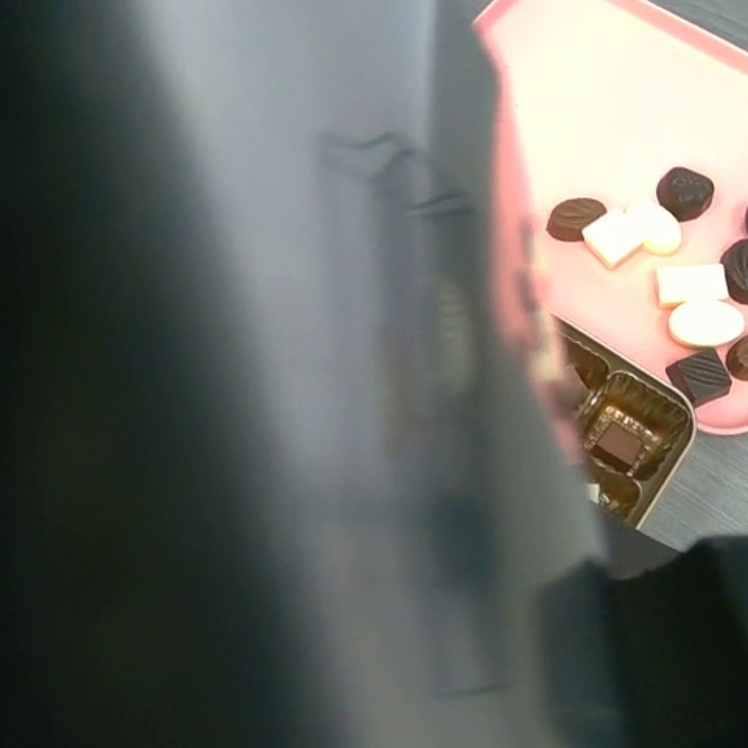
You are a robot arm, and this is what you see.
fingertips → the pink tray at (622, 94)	34.3 centimetres
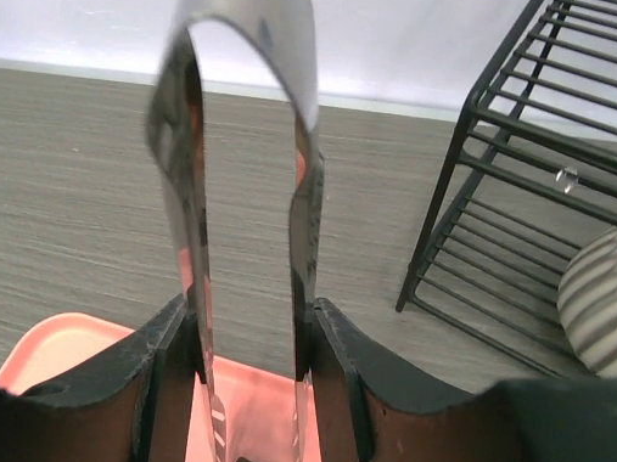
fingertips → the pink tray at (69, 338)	21.9 centimetres
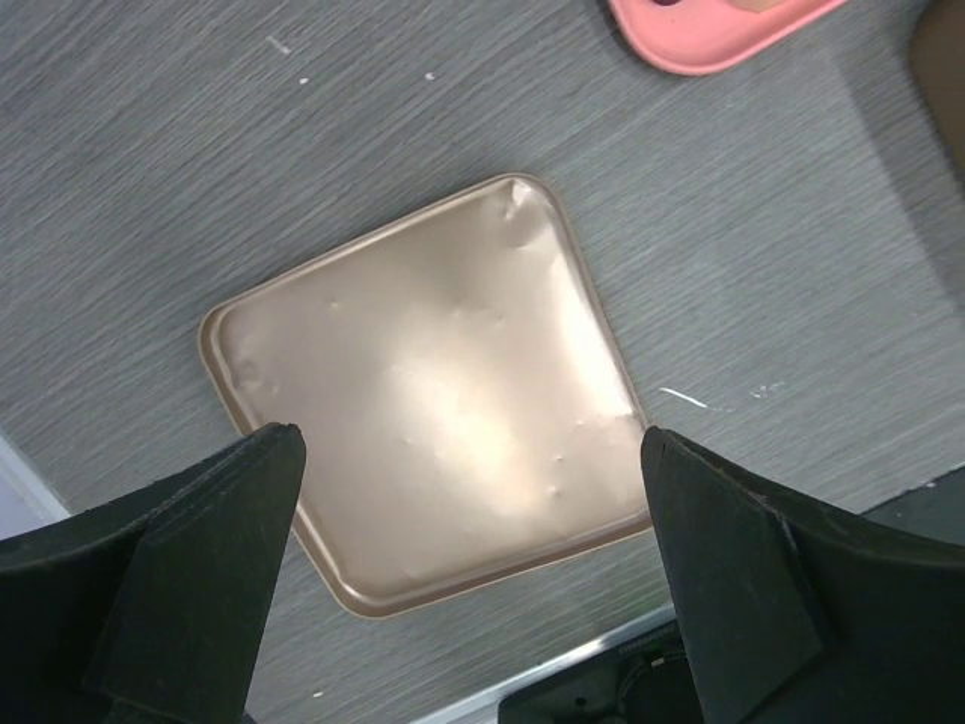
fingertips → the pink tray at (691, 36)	19.7 centimetres
